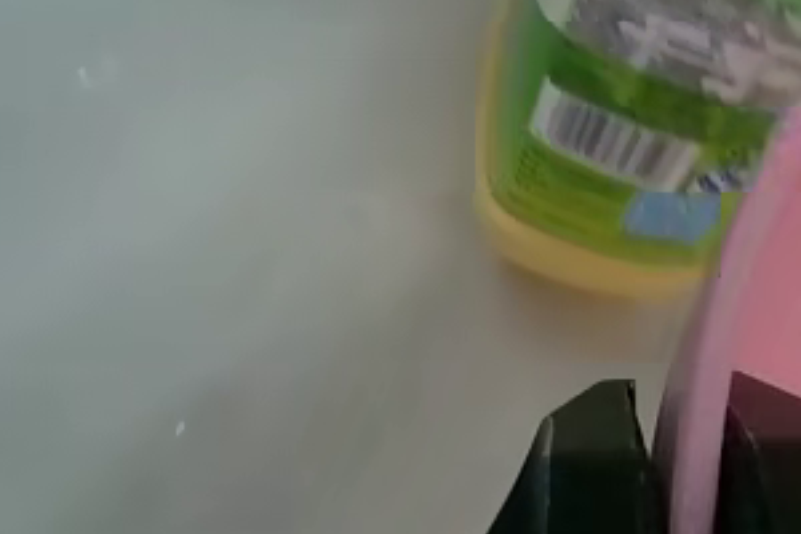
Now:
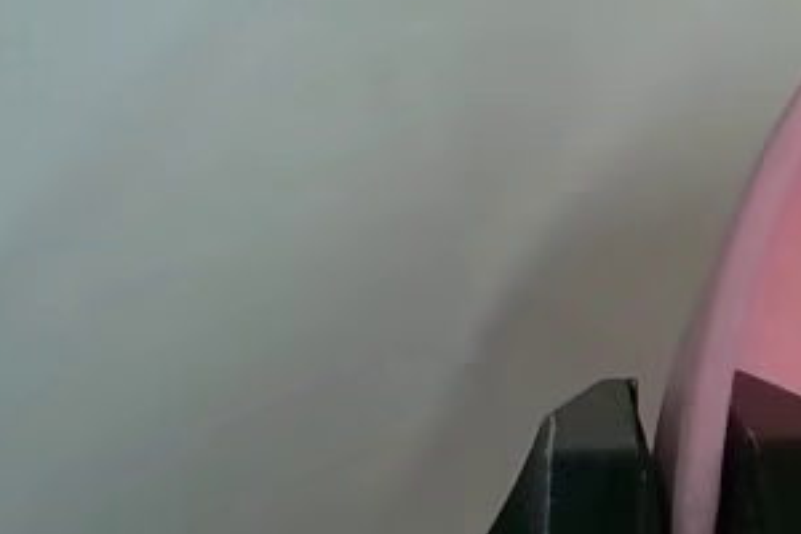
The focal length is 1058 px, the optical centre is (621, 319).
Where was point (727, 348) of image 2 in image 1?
moved
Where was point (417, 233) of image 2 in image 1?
out of view
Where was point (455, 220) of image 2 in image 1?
out of view
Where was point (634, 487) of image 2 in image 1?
on the gripper
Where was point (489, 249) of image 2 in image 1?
out of view
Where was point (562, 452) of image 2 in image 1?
on the gripper
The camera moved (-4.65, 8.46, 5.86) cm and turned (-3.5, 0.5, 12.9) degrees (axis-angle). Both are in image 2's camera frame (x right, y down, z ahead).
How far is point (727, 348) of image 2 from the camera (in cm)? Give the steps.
Same point in image 1: it moved, so can't triangulate
Depth ≈ 7.5 cm
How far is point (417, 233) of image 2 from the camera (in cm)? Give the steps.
Same point in image 1: out of view, so can't triangulate
Depth ≈ 16.8 cm
